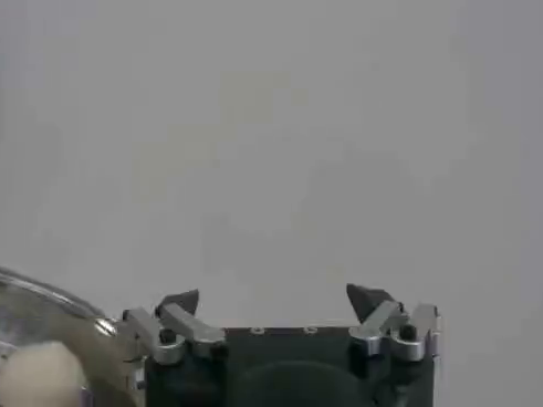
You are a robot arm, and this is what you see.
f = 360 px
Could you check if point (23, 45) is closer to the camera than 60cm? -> no
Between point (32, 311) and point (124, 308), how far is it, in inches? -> The real-world distance between point (124, 308) and point (32, 311) is approximately 9.4in.
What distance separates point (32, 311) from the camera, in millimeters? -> Point (32, 311) has a depth from the camera of 366mm.
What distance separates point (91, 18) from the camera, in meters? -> The camera sees point (91, 18) at a depth of 0.851m.
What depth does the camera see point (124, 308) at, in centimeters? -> Point (124, 308) is at a depth of 59.7cm.
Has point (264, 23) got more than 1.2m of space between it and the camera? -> no
